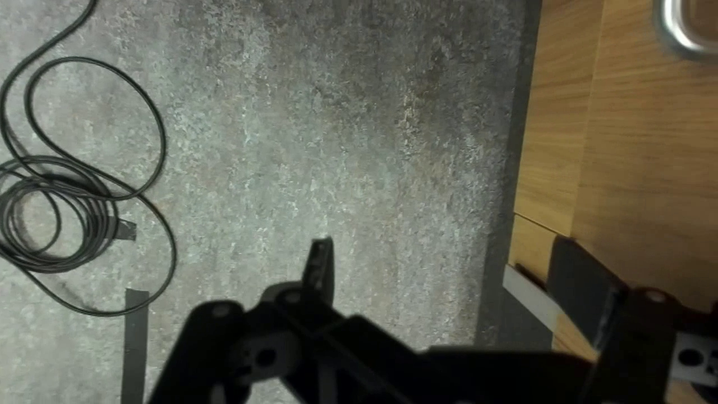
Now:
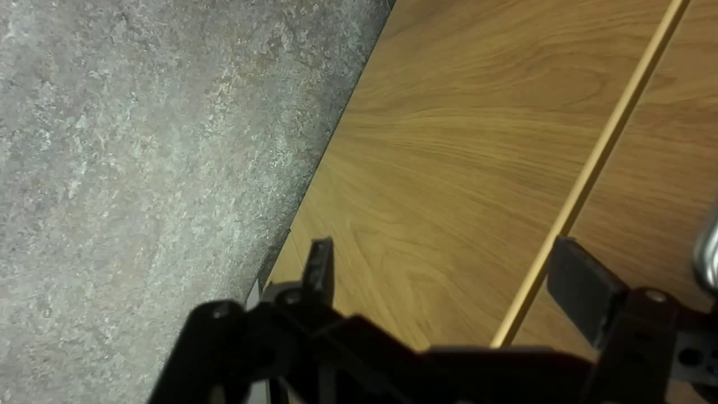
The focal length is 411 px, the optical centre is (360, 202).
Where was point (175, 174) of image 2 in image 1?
[393, 200]
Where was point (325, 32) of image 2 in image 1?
[477, 26]
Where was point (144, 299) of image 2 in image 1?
[400, 310]
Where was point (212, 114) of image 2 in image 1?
[406, 139]
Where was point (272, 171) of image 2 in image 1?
[470, 167]
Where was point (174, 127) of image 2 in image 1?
[380, 161]
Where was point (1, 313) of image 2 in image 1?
hidden
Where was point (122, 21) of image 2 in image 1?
[317, 93]
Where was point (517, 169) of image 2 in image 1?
out of view
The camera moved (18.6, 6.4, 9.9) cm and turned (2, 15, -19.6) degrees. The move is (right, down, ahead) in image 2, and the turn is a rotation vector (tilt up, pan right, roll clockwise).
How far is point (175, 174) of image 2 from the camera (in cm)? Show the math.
Match in image 1: (393, 200)
Lens distortion: small
With the camera's turn undone = (393, 200) rotated by (-2, -15, 19.6) degrees = (283, 207)
Disparity in x = 283 - 175 = 108 px
Pixels from centre = 283 - 360 = -77 px
Depth = (focal length * move right - pixels from centre * move ahead) / disparity = (411 * 18.6 - (-77) * 9.9) / 108 = (7644.6 - (-762.3)) / 108 = 8406.9 / 108 = 77.8 cm
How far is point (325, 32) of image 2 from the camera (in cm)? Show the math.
Match in image 1: (477, 26)
Lens distortion: small
With the camera's turn undone = (477, 26) rotated by (-2, -15, 19.6) degrees = (413, 80)
Disparity in x = 413 - 325 = 88 px
Pixels from centre = 413 - 360 = 53 px
Depth = (focal length * move right - pixels from centre * move ahead) / disparity = (411 * 18.6 - 53 * 9.9) / 88 = (7644.6 - 524.7) / 88 = 7119.9 / 88 = 80.9 cm
